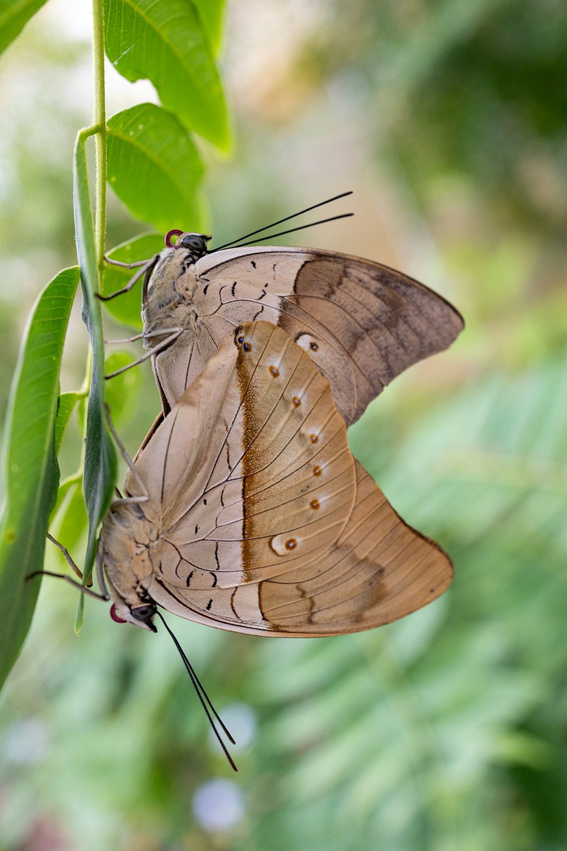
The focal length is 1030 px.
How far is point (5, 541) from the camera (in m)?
0.15
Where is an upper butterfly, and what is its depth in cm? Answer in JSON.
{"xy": [297, 300], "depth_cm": 19.5}
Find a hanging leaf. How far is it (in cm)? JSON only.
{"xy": [97, 417], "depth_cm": 15.8}
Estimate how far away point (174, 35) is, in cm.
19.7
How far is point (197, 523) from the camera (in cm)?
19.0
